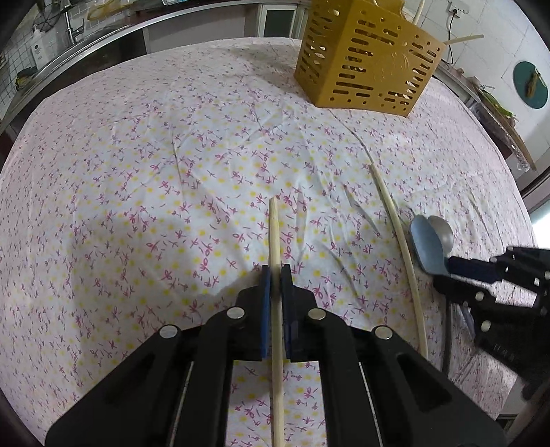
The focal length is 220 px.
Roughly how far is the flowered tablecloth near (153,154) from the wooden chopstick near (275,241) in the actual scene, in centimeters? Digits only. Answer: 12
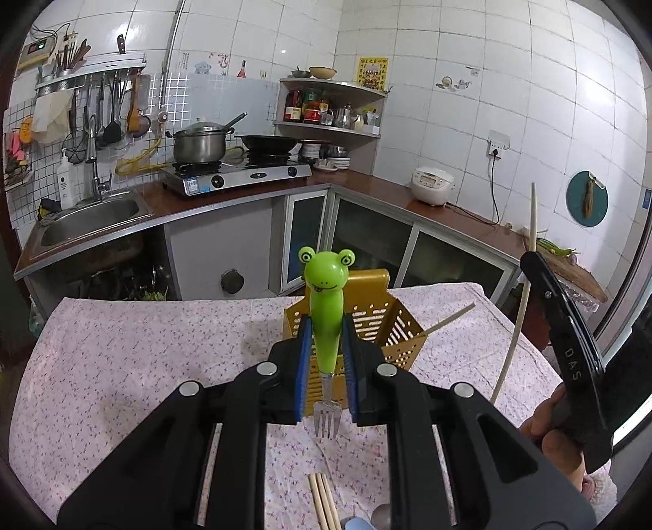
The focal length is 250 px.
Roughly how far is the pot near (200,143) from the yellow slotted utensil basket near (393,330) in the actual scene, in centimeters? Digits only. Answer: 98
